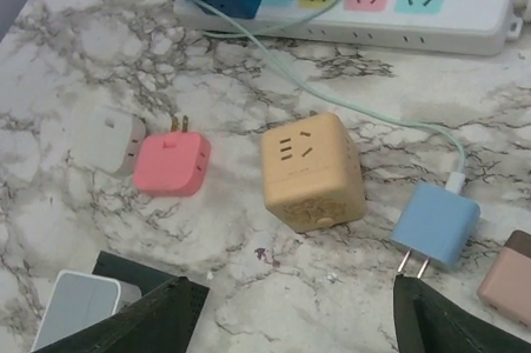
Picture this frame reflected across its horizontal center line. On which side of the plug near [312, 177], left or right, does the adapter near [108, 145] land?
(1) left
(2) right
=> 1
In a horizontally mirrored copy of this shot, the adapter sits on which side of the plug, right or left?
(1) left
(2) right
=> 2
